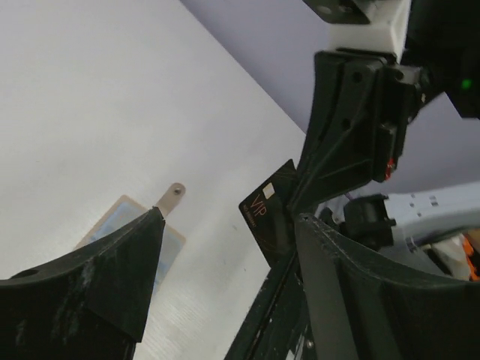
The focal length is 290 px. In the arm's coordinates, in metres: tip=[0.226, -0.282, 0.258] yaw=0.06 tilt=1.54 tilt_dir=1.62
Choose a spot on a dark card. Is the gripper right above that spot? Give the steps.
Dark card: at (264, 210)
Going straight down, the gripper lands at: (109, 318)
Error right in the image ≈ 0.051 m
Error up in the image ≈ 0.043 m
Image right, in the arm's axes = (cos(yaw), sin(yaw)) = (cos(0.06), sin(0.06)) = (0.998, 0.060)
Image up, in the arm's axes = (-sin(yaw), cos(yaw)) = (-0.060, 0.998)
Move = error right × image right + error up × image up = 0.051 × (0.998, 0.060) + 0.043 × (-0.060, 0.998) = (0.048, 0.046) m
Target = tip + move = (0.226, -0.282) + (0.048, 0.046) = (0.274, -0.236) m
Distance to move = √(0.048² + 0.046²) = 0.066 m
Lined up (within 0.02 m)? 0.066 ≥ 0.02, so no
